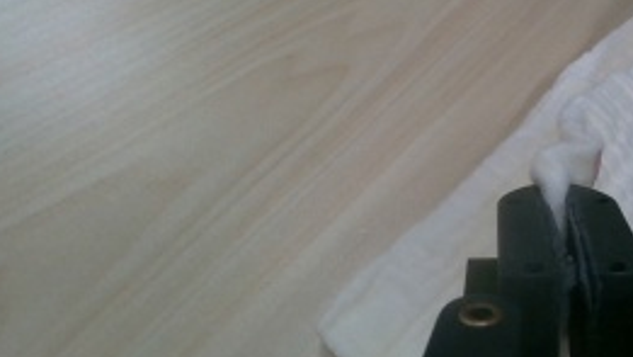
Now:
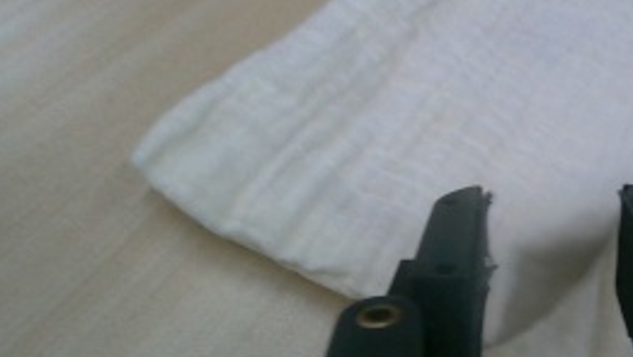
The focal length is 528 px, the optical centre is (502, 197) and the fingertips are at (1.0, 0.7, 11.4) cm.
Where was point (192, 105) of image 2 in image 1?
[365, 275]
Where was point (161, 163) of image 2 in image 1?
[335, 327]
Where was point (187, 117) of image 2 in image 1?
[358, 286]
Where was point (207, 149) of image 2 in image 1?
[369, 312]
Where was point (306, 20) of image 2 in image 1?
[456, 190]
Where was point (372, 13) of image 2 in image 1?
[512, 177]
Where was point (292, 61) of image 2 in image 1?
[442, 228]
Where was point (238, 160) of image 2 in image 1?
[392, 320]
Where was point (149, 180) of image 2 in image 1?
[326, 342]
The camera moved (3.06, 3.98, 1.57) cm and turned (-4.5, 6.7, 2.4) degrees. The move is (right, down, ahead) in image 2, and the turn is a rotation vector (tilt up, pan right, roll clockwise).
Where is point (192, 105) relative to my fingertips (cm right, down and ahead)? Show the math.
Match in image 1: (365, 275)
Lens distortion: small
Without the rotation = (365, 275) rotated by (4.5, -6.7, -2.4) degrees = (301, 242)
Shift in y = 242 - 105 = 137 px
Pixels from centre = 242 - 197 = 45 px
Depth = (focal length × move down - pixels from centre × move ahead) / shift = (528 × 3.98 - 45 × 1.57) / 137 = (2101.44 - 70.65) / 137 = 2030.79 / 137 = 14.8 cm
Right of the camera = (x - centre x) × depth / focal length = (192 - 502) × 14.8 / 528 = -8.7 cm
Down from the camera = (y - centre y) × depth / focal length = (105 - 197) × 14.8 / 528 = -2.6 cm
Offset = (right, down, depth) - fingertips = (-8.7, -2.6, 14.8) - (1.0, 0.7, 11.4) = (-9.7, -3.3, 3.4) cm
Between the fingers? no
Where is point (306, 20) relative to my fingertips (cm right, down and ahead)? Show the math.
Match in image 1: (456, 190)
Lens distortion: small
Without the rotation = (456, 190) rotated by (4.5, -6.7, -2.4) degrees = (391, 151)
Shift in y = 151 - 20 = 131 px
Pixels from centre = 151 - 197 = -46 px
Depth = (focal length × move down - pixels from centre × move ahead) / shift = (528 × 3.98 - (-46) × 1.57) / 131 = (2101.44 - (-72.22)) / 131 = 2173.66 / 131 = 16.6 cm
Right of the camera = (x - centre x) × depth / focal length = (306 - 502) × 16.6 / 528 = -6.2 cm
Down from the camera = (y - centre y) × depth / focal length = (20 - 197) × 16.6 / 528 = -5.6 cm
Offset = (right, down, depth) - fingertips = (-6.2, -5.6, 16.6) - (1.0, 0.7, 11.4) = (-7.2, -6.3, 5.2) cm
Between the fingers? no
